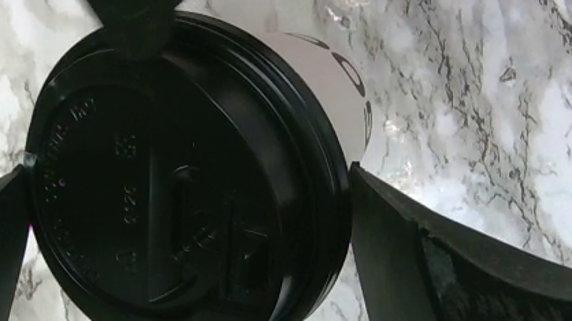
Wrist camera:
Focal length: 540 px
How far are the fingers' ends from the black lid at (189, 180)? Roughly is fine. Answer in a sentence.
Right now, the black lid at (189, 180) is 0.03 m from the gripper tips.
